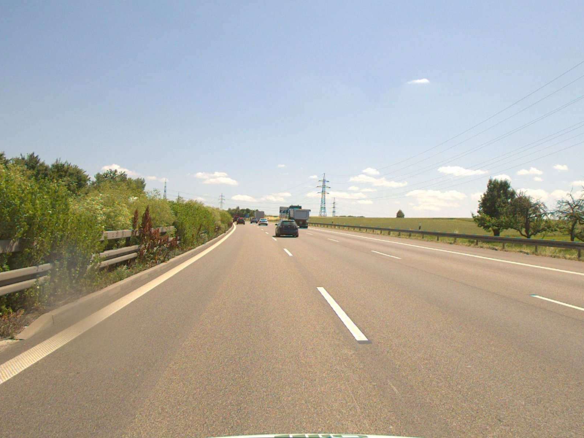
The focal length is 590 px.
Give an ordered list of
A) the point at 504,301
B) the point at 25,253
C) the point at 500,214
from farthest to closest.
1. the point at 500,214
2. the point at 504,301
3. the point at 25,253

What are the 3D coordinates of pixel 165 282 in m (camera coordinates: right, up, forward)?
(-3.04, -1.45, 14.13)

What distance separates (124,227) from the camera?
16.9 meters

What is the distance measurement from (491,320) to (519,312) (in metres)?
1.09

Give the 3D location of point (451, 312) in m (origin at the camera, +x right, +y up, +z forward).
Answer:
(2.59, -1.46, 9.63)

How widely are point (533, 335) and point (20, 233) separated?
7.37 metres

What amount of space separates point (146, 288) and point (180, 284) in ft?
3.26

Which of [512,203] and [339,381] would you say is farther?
[512,203]

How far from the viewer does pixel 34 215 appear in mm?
8813

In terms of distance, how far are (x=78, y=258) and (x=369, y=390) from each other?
7269 mm

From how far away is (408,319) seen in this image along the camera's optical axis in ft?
30.0

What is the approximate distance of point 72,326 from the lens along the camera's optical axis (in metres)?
8.27

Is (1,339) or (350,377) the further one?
(1,339)

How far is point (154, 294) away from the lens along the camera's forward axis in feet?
39.3

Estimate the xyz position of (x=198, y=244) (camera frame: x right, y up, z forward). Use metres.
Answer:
(-4.75, -1.24, 29.74)

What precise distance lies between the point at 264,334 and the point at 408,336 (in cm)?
191

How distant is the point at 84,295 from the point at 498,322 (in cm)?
689

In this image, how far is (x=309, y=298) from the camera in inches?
451

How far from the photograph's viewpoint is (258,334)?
25.9ft

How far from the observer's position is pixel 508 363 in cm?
633

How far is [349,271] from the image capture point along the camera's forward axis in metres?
17.4

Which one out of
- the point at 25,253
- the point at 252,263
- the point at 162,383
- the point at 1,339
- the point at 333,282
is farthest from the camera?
the point at 252,263
